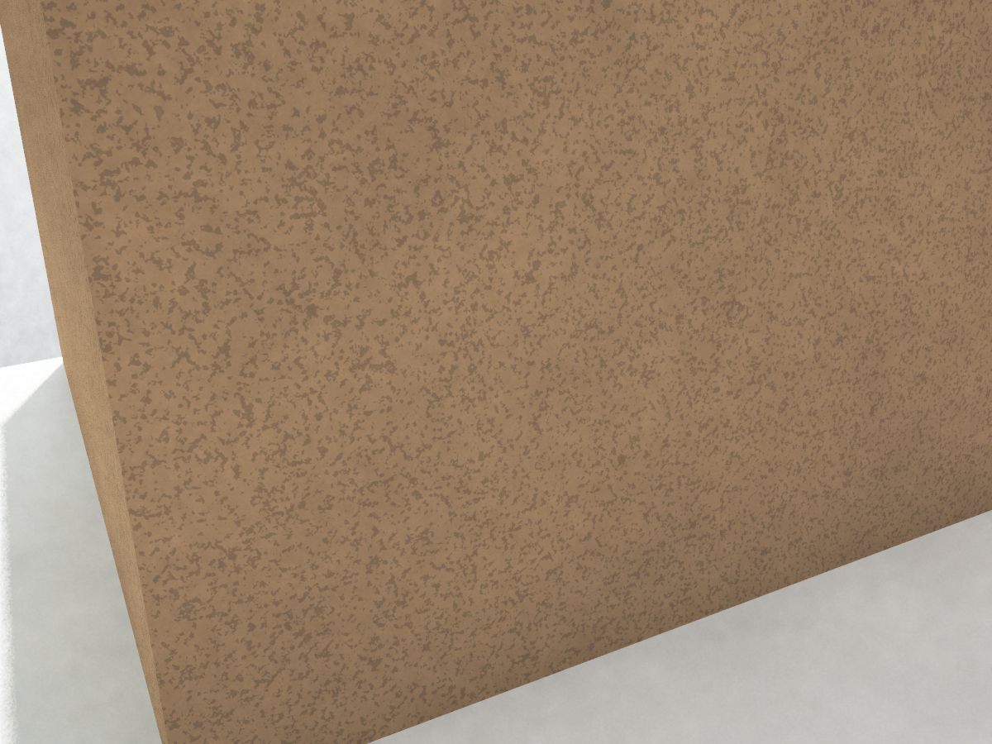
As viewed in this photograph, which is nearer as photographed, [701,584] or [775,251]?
[775,251]

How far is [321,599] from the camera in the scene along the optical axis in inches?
8.15

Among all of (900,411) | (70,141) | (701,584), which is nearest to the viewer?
(70,141)

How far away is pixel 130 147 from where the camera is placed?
0.163 meters

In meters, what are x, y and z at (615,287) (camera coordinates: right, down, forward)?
(0.030, -0.021, 0.223)

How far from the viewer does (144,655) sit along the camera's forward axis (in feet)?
0.752

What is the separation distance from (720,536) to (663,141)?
0.118 m

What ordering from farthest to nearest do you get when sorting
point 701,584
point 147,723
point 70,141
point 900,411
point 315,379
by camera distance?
point 900,411
point 701,584
point 147,723
point 315,379
point 70,141

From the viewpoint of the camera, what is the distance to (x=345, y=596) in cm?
21.0

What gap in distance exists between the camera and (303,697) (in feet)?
0.695

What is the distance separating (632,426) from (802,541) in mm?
87

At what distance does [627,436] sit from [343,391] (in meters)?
0.081

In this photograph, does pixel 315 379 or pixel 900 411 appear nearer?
pixel 315 379

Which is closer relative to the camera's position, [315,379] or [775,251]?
[315,379]

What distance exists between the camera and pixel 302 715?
21.3 centimetres

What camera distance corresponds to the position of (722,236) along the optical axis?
9.26 inches

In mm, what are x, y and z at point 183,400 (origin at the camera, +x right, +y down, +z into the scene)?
(-63, 6, 179)

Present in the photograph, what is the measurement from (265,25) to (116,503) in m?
0.124

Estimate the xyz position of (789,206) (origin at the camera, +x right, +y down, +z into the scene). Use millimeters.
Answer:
(80, -45, 243)

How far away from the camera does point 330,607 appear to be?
20.9 centimetres

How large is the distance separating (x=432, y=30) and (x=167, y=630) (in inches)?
5.42

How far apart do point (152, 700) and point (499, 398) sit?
4.75 inches

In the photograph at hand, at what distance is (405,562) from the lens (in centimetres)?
21.5
